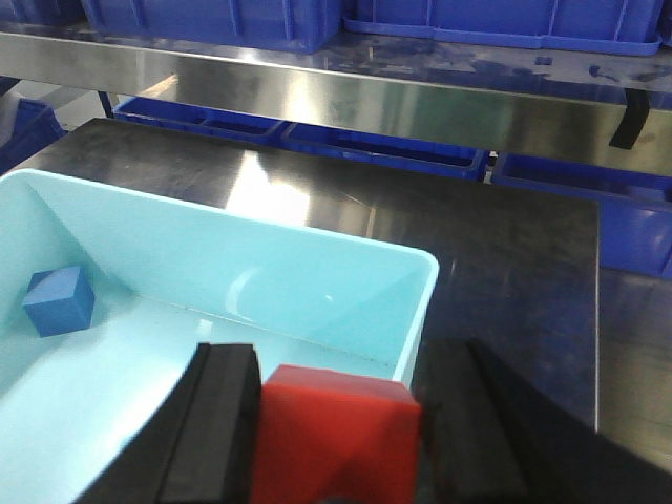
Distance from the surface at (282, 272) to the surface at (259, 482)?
About 10.0 inches, straight-line.

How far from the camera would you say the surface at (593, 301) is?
It's about 16.3 inches away.

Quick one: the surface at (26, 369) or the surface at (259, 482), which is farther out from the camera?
I'd go with the surface at (26, 369).

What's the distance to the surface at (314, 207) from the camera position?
Close to 20.5 inches.

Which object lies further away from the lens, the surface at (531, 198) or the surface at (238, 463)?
The surface at (531, 198), I'd say.

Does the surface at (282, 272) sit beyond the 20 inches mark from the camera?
nope

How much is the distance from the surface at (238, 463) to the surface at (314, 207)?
The distance is about 17.4 inches.

